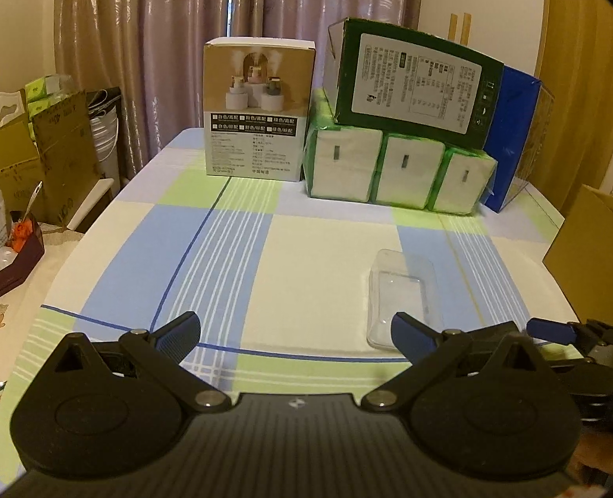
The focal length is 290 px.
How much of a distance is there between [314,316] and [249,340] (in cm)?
5.6

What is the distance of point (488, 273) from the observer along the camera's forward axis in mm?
291

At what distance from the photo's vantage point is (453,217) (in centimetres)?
37.2

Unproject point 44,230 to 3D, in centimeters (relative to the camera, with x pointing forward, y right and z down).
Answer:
(63.6, -80.9, -5.1)

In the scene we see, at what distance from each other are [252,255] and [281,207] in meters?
0.090

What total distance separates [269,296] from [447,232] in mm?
239

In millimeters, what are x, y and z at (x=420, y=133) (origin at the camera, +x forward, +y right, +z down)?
(310, 136, -136)

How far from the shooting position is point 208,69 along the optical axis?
0.287 meters

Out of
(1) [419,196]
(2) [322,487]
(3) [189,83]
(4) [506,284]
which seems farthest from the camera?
(3) [189,83]

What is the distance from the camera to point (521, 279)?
287mm

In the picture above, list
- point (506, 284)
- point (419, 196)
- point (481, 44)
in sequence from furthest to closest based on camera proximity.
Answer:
point (481, 44), point (419, 196), point (506, 284)

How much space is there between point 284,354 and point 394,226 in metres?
0.209

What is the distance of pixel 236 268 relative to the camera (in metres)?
0.261

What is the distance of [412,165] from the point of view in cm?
33.3

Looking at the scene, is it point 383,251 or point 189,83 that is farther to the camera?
point 189,83

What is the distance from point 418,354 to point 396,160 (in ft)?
0.899

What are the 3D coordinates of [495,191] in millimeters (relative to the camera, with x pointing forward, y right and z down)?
(391, 302, -90)

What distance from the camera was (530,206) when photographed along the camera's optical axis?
44.4 centimetres

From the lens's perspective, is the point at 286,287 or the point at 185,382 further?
the point at 286,287

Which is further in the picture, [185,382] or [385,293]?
[385,293]

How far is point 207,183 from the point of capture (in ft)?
1.203

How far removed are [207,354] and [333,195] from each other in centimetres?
24.4

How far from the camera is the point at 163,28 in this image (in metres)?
0.904
